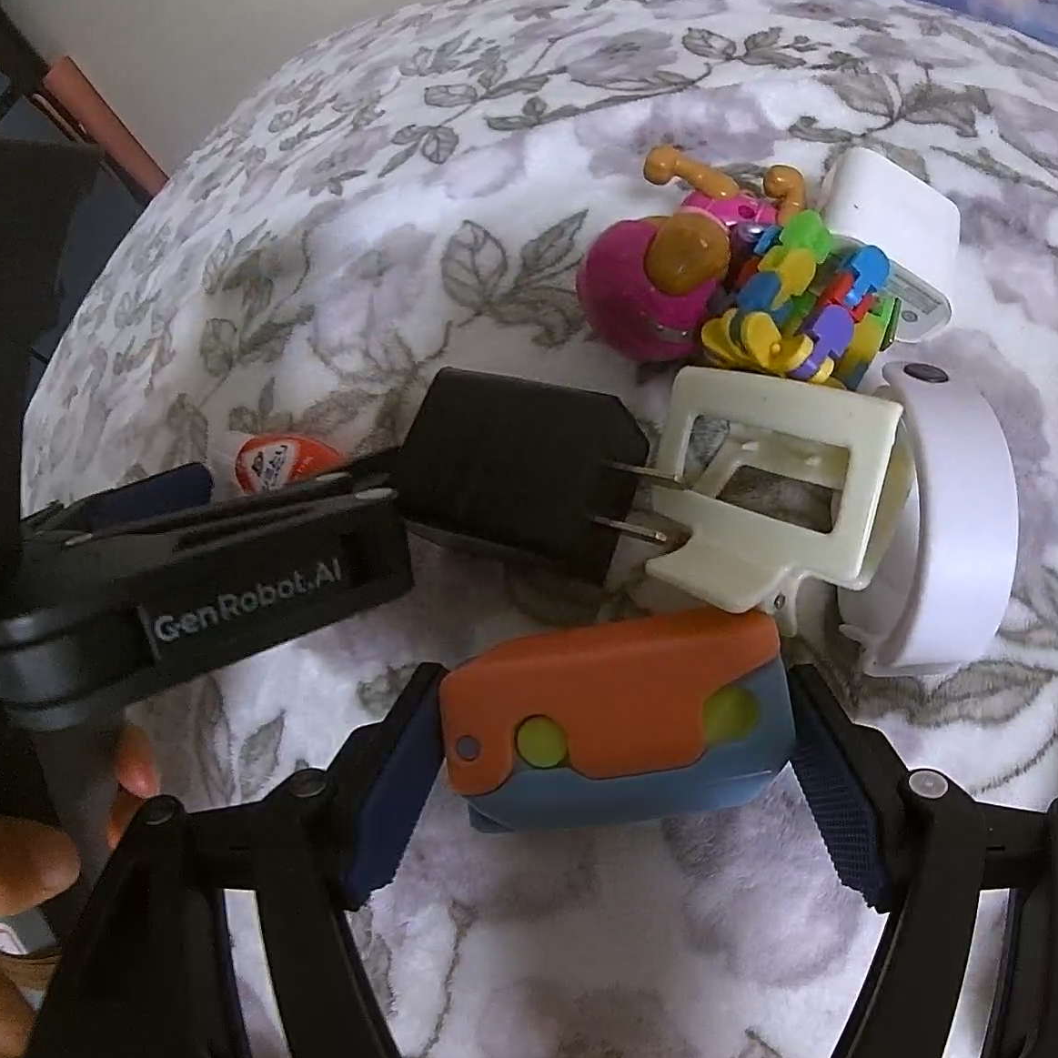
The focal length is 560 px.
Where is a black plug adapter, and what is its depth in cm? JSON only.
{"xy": [524, 468], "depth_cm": 11.5}
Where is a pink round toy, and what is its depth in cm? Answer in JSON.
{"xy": [647, 290], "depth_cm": 12.1}
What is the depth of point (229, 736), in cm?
14.7
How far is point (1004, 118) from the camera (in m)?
0.144
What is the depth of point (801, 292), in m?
0.112
